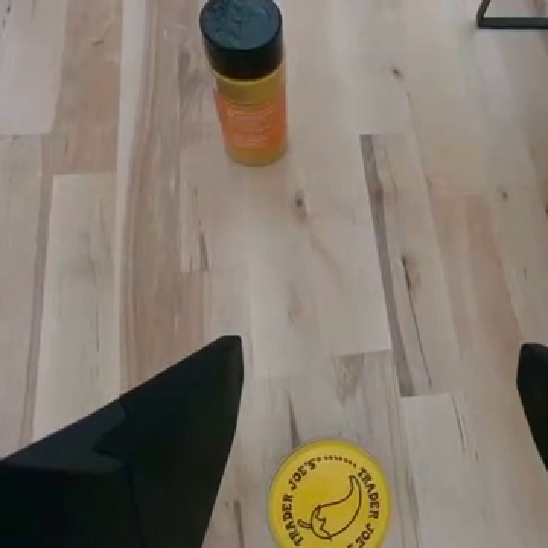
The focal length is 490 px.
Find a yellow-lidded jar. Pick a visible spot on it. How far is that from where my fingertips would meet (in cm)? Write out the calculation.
Where the fingertips would meet: pixel (384, 361), depth ≈ 10.9 cm
Yellow-lidded jar: pixel (334, 498), depth ≈ 19.2 cm
Forward = object depth − fingertip depth = 19.2 − 10.9 = 8.3 cm
Right of the fingertips ≈ -1.2 cm
Down from the fingertips ≈ 6.8 cm
Total distance = √(forward² + right² + down²) = √(8.3² + (-1.2)² + 6.8²) = 10.8 cm
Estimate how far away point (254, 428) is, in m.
0.30
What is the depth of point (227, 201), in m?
0.35
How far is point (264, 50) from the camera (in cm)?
26.5
